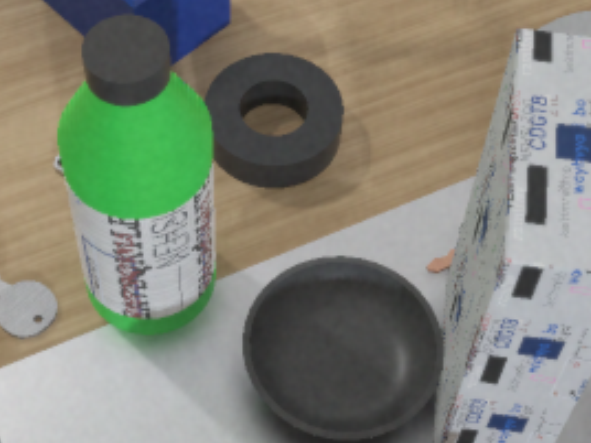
closer one? the key located at 16,303 / the bottle located at 140,179
Answer: The bottle
How far back from the lens is pixel 484,78? No need to be exact.
Answer: About 0.64 m
As seen in the photo, which lies farther from the camera: pixel 413,34 or pixel 115,424?
Answer: Pixel 413,34
Compute the depth of pixel 470,404 in camera coordinates. No need to be exact.
Answer: About 0.46 m
what is distance between the key located at 16,303 and the bottle located at 140,179
No need to be exact.
Answer: About 0.13 m
Could you estimate how far pixel 384,281 is from the camera? No need to be exact.
Answer: About 0.55 m
Distance between pixel 484,78 and pixel 470,404 please
No need to be exact.
Answer: About 0.22 m
